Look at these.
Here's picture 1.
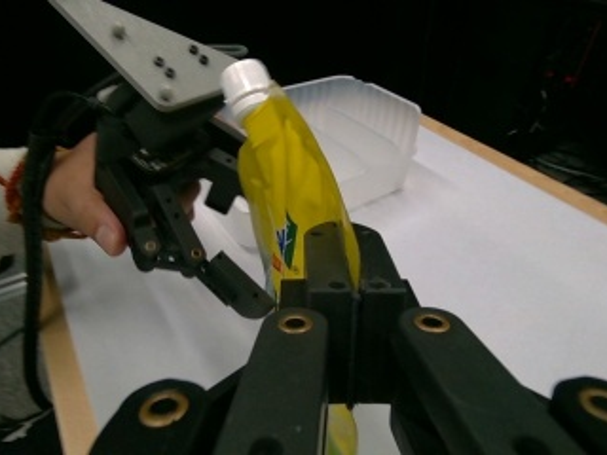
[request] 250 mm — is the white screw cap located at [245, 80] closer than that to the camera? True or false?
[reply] true
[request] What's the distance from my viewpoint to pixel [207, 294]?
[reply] 352 mm
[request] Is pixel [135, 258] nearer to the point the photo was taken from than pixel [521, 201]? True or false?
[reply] true
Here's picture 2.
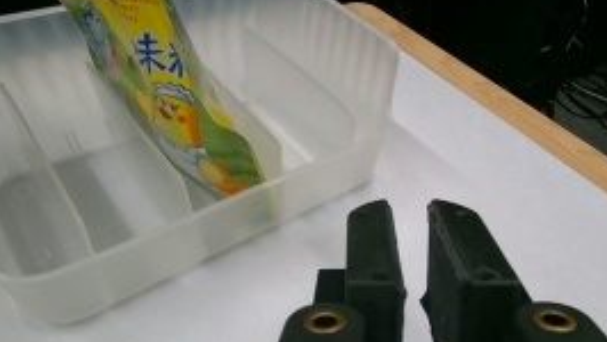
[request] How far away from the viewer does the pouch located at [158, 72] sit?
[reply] 231 mm
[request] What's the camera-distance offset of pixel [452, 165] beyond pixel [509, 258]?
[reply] 66 mm
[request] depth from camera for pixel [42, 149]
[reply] 323 mm
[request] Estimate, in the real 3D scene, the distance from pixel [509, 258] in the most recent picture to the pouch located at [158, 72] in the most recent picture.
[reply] 226 mm
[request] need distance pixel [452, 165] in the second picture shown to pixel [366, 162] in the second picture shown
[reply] 82 mm
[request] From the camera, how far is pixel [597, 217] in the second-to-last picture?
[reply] 472 mm
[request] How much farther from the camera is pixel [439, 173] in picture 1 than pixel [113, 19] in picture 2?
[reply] 274 mm
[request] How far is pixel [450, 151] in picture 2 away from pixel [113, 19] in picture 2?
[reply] 243 mm
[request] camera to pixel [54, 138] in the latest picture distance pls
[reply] 337 mm
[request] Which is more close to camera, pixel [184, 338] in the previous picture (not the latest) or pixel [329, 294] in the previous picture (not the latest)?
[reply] pixel [329, 294] in the previous picture (not the latest)
